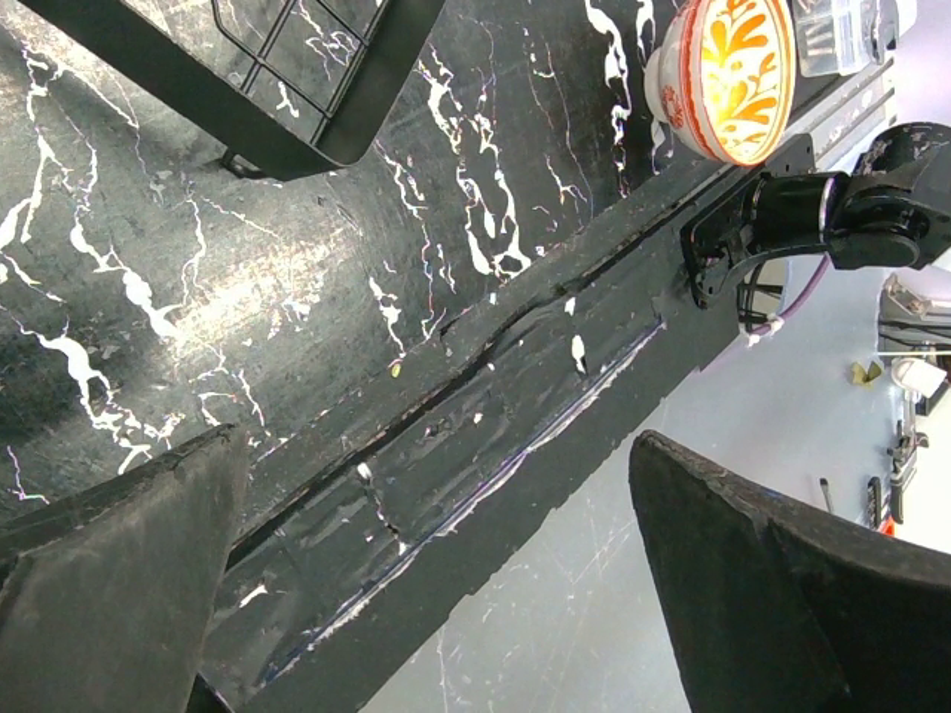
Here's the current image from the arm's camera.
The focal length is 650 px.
Determine if the small red-patterned bowl at pixel (722, 60) sits right or left of the dish rack at pixel (284, 141) in the picture. Answer: Right.
Is the small red-patterned bowl at pixel (722, 60) farther from the camera or closer to it than the dish rack at pixel (284, 141)? Answer: Farther.
